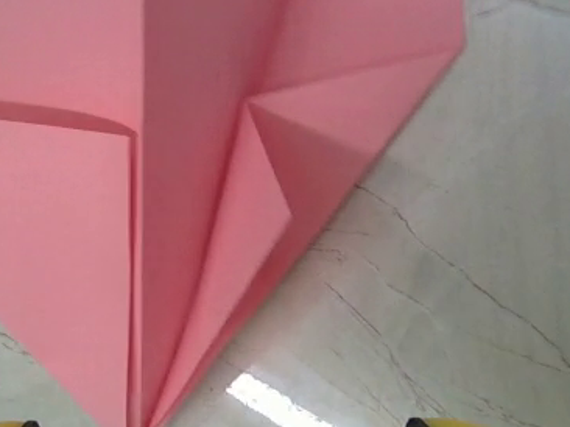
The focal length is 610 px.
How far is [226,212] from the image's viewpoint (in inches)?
5.89

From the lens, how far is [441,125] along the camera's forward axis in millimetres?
139

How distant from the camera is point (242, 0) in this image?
0.461 feet

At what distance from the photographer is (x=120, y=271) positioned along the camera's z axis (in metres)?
0.14

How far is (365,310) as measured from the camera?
14.5 centimetres

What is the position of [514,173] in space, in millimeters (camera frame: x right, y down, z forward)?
(46, -8, 131)

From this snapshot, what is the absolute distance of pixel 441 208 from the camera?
0.14 metres

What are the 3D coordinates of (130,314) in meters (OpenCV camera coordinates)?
(-0.036, 0.024, 0.140)

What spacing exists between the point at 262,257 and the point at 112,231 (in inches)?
1.37

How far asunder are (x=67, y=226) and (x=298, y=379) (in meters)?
0.07

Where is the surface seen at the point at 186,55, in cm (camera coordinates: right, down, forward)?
(-2.2, -3.5, 13.5)

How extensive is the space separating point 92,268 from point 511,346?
9.2 centimetres

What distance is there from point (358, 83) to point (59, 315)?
0.09 meters

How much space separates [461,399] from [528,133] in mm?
57

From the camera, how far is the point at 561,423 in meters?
0.12

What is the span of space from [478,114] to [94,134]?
0.08m

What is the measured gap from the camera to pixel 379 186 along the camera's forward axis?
146 mm

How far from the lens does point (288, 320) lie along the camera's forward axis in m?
0.15
